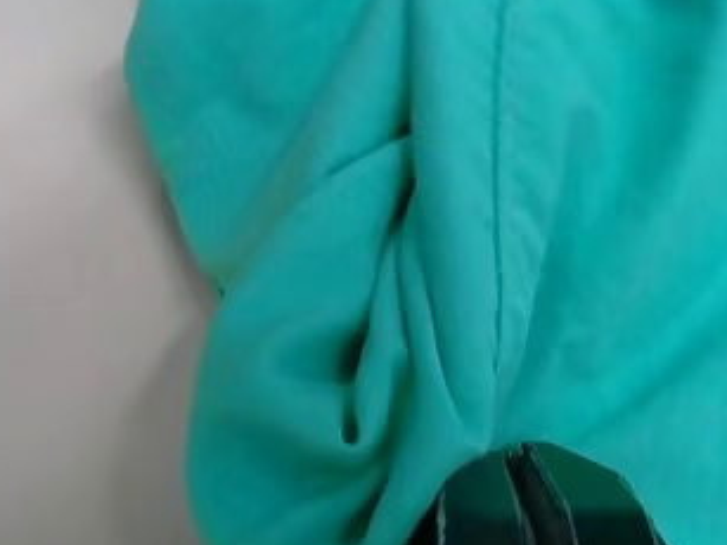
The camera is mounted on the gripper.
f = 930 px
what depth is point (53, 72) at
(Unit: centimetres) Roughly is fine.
Estimated at 12 cm.
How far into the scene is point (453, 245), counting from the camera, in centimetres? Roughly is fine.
9 cm from the camera.
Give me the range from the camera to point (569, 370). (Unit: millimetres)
About 93 mm.
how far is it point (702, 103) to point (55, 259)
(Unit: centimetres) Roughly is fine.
They're about 7 cm apart.
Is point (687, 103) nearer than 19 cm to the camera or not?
Yes
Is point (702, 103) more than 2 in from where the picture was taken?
Yes
